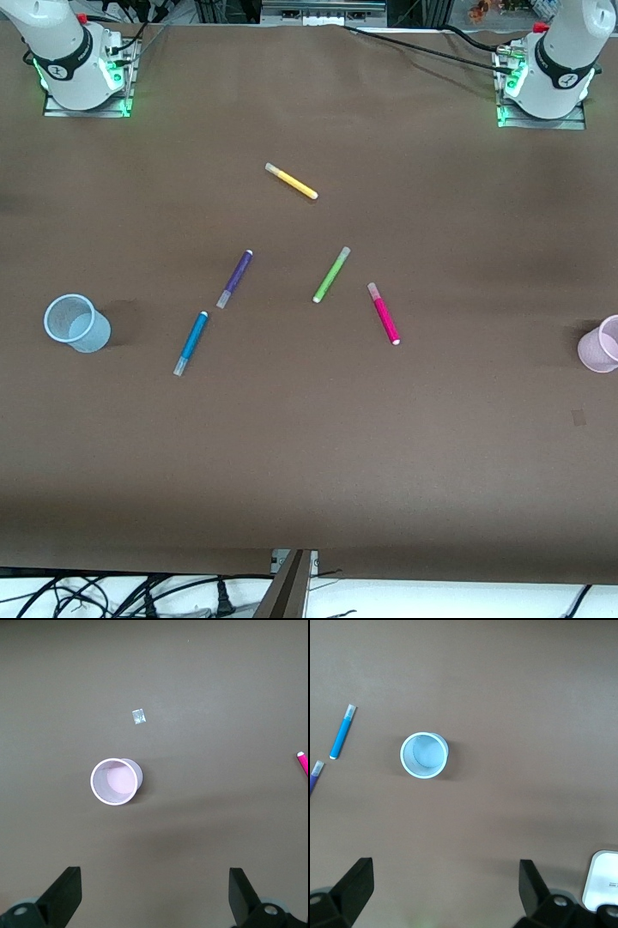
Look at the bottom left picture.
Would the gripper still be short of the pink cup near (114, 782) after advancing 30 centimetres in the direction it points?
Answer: Yes.
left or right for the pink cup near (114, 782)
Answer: Left.
